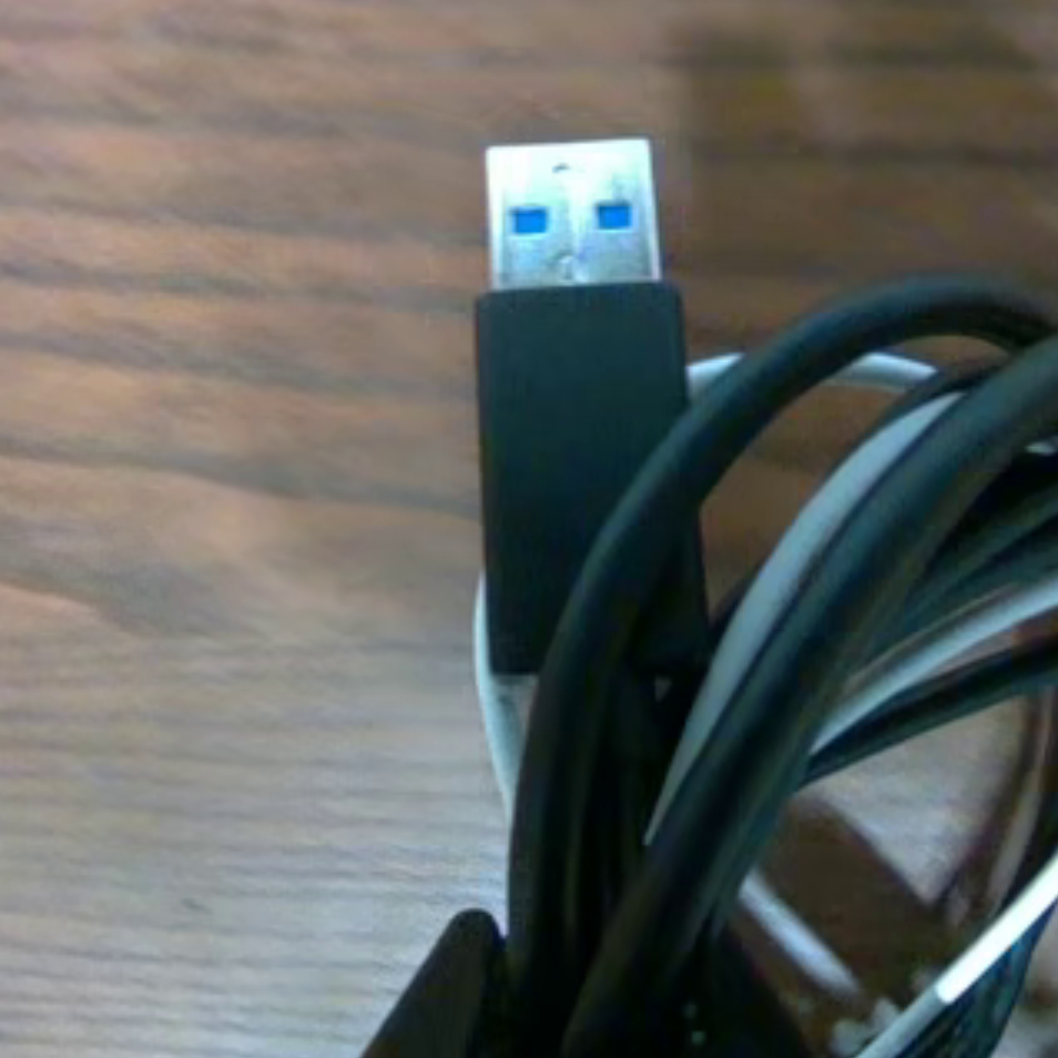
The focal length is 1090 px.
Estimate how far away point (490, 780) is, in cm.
14.8
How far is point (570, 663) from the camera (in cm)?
8.3
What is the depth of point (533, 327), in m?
0.098
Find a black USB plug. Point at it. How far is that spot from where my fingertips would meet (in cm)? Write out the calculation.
Where the fingertips would meet: pixel (582, 976), depth ~ 9.5 cm
Black USB plug: pixel (580, 374), depth ~ 9.8 cm
Ahead = object depth - fingertip depth = 9.8 - 9.5 = 0.3 cm
Right of the fingertips ~ 0.0 cm
Down from the fingertips ~ -5.3 cm
Straight-line distance = sqrt(ahead**2 + right**2 + down**2) = sqrt(0.3**2 + 0.0**2 + (-5.3)**2) = 5.3 cm
